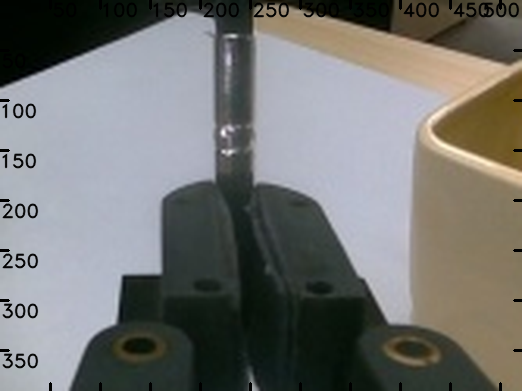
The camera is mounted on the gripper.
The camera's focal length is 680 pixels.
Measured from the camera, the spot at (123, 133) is 0.48 m away.
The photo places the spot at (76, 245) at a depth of 0.38 m.
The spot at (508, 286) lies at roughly 0.22 m from the camera.
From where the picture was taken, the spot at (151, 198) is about 0.41 m away.
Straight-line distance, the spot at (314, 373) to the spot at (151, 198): 0.34 m.
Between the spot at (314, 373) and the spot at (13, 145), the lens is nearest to the spot at (314, 373).
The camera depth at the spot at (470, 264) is 0.23 m.
